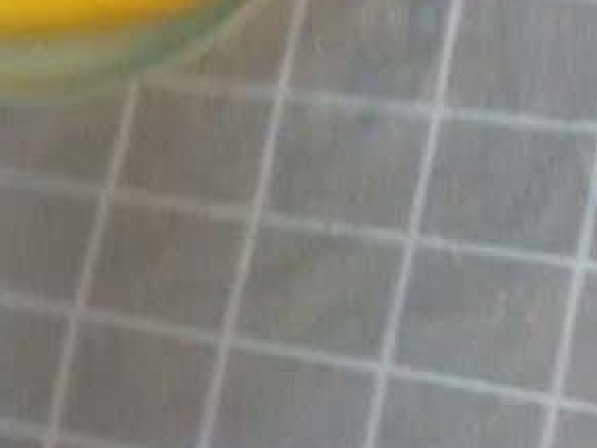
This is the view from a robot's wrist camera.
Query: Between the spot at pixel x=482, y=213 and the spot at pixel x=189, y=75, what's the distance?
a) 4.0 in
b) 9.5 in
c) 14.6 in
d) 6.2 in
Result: a)
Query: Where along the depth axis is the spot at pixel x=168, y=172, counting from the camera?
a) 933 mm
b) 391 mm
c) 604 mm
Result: b)
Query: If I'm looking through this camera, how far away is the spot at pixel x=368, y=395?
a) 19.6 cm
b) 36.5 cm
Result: b)
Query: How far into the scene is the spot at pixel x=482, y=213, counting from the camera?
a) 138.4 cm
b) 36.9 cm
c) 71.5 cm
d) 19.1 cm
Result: b)
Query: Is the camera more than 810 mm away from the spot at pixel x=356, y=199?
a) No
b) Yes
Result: a)
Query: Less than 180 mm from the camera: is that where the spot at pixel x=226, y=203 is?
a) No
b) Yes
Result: a)
